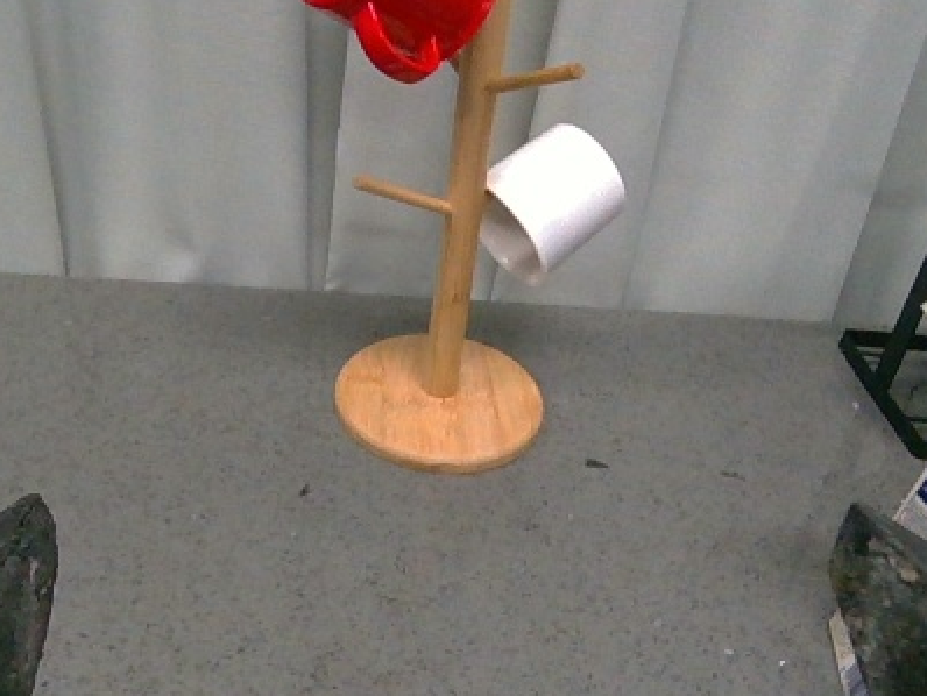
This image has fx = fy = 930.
> Estimate how far the small white cup sits to the left or right of the gripper tips.
(1) left 10.1 cm
(2) right 10.1 cm
(2)
> In the direction the gripper is pointing, how far off is the small white cup?
(1) 77.8 cm
(2) 39.8 cm
(2)
